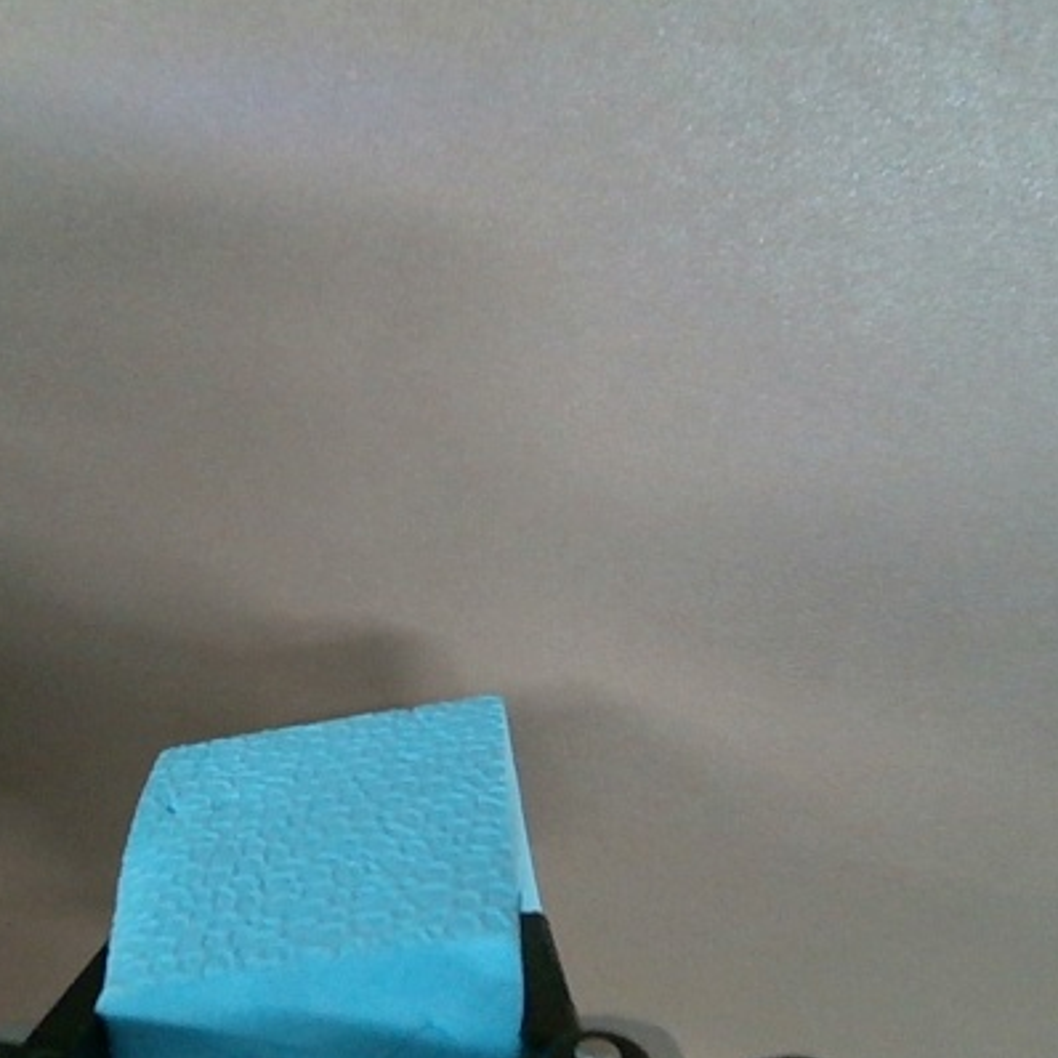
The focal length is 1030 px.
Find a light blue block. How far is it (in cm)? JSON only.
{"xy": [315, 998], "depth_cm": 11.7}
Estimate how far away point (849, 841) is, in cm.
21.2
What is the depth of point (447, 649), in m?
0.203
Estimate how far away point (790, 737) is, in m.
0.205
